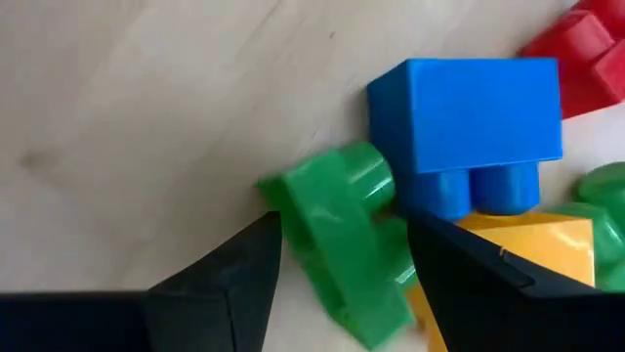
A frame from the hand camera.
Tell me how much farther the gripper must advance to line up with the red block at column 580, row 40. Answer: About 4.6cm, forward only.
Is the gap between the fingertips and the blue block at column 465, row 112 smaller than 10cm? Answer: Yes
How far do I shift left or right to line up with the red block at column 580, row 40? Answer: About 10.1cm right, I think.
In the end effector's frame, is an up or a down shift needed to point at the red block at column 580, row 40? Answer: For pointing at the red block at column 580, row 40, the required vertical shift in the end effector's frame is up.
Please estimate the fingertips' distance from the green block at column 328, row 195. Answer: Approximately 1.9cm.
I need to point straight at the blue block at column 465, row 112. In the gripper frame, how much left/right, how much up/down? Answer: It's 4.2cm right and 3.8cm up in the gripper's frame.
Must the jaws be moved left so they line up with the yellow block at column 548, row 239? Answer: No
